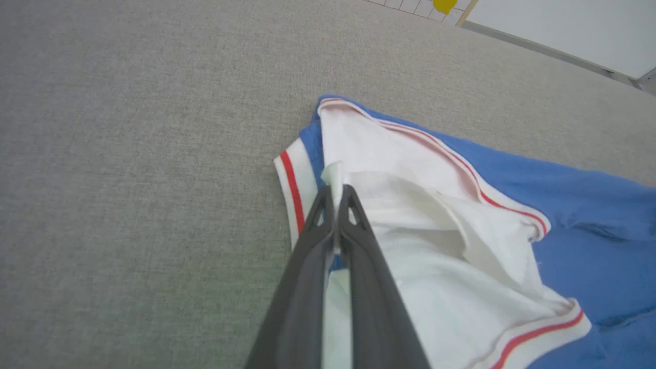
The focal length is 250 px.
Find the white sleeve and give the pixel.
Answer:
[410, 169]

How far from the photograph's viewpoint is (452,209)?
0.462 ft

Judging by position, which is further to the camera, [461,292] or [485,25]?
[485,25]

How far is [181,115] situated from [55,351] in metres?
0.13

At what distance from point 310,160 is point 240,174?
0.04 m

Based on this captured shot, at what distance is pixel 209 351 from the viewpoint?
11.0cm

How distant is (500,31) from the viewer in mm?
912

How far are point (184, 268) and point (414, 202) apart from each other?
125mm

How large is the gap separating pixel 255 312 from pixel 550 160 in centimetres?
25.8

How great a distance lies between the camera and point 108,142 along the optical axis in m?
0.14

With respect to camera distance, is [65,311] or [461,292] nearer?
[65,311]

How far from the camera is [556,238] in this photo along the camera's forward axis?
17.1cm

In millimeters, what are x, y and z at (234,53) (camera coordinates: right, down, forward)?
(-67, -90, 184)

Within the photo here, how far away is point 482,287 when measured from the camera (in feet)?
0.45

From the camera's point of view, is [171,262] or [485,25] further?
[485,25]

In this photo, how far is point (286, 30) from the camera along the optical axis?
8.25 inches

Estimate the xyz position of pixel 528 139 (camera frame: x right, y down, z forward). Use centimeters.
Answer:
(17.8, -3.2, 21.8)

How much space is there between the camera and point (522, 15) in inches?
33.81
